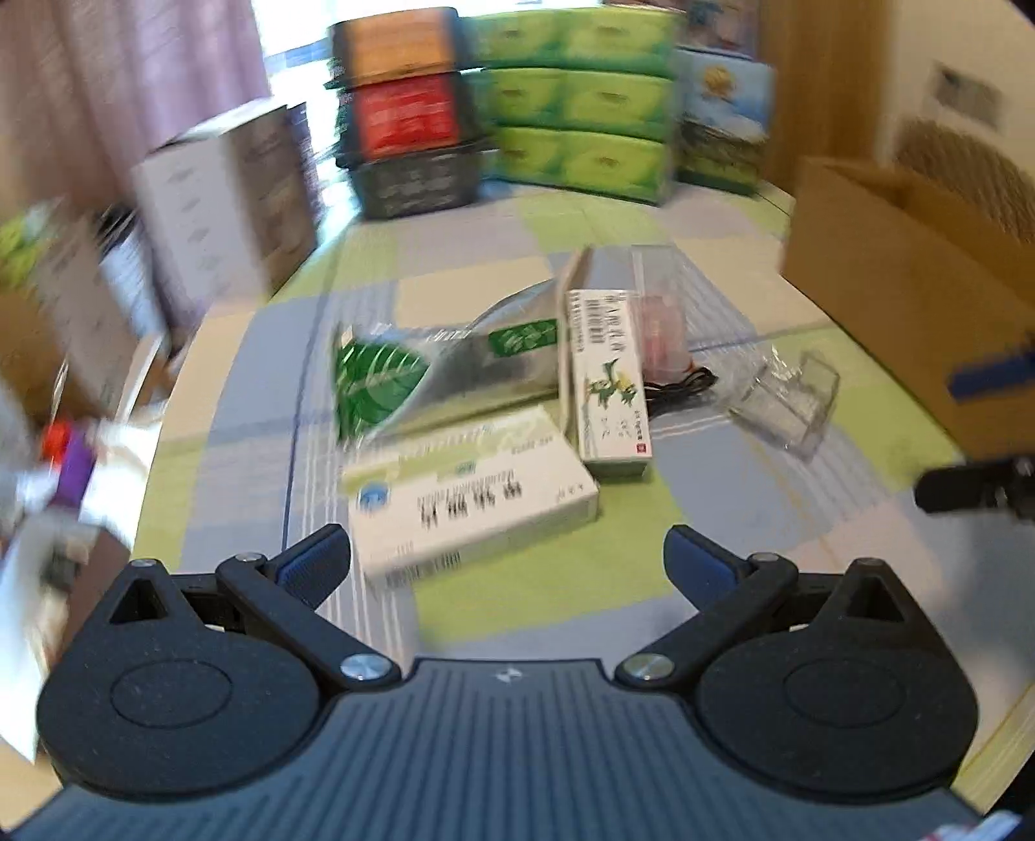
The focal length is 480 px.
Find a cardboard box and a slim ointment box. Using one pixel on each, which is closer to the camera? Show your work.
Cardboard box: pixel (224, 200), depth ≈ 35.4 cm
Slim ointment box: pixel (605, 360), depth ≈ 28.0 cm
Comparison: 28.0 < 35.4
Closer: slim ointment box
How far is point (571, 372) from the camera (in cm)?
29.4
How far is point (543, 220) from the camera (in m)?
0.520
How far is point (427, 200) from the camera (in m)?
0.537
